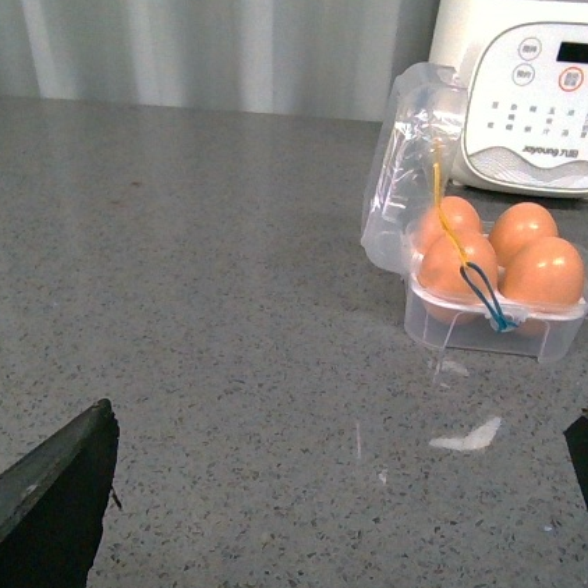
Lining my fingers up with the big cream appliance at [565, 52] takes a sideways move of 8 inches to the right.
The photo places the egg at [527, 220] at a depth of 13 inches.
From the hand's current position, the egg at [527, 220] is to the right.
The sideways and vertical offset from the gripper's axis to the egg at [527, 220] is 5 inches to the right and 2 inches down.
